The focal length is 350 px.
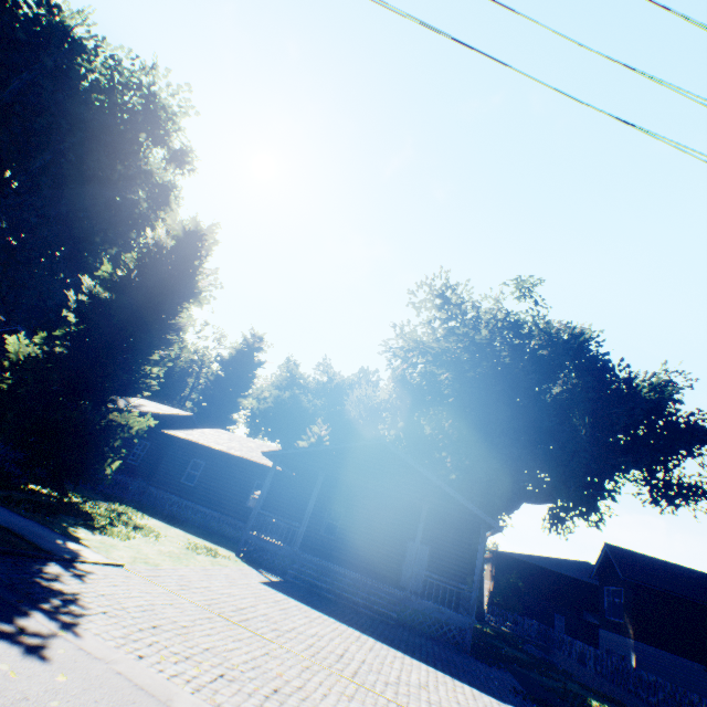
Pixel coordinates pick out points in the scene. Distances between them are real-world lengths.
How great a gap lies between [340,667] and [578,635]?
4939 cm

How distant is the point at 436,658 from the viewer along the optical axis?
10.4 meters

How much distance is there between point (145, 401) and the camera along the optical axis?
2850 centimetres

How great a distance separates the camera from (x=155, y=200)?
136 ft

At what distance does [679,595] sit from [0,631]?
33976 millimetres

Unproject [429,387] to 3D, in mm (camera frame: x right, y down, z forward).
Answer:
(6462, 2877, 30188)

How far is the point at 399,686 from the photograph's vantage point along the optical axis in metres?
6.98

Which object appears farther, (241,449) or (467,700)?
(241,449)

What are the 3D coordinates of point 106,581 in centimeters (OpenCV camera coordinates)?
(-458, 423, 655)

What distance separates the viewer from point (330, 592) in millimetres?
14555

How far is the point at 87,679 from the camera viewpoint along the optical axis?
369 centimetres

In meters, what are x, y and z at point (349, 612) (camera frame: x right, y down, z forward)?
(-0.14, 9.14, 12.47)

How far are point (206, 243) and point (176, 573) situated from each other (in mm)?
15048

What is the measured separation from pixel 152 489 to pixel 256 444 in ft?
24.0

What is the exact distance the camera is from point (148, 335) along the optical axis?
47.1ft

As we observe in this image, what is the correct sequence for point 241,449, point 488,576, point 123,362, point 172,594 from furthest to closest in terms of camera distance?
1. point 488,576
2. point 241,449
3. point 123,362
4. point 172,594

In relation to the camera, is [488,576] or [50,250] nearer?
[50,250]

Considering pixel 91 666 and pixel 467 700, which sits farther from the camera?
pixel 467 700

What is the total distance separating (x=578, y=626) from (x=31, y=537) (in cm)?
5384

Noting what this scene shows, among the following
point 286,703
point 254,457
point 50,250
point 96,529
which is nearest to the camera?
point 286,703

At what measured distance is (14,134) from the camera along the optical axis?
25.0m

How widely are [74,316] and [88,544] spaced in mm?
9849

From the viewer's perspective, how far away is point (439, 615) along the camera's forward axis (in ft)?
44.5
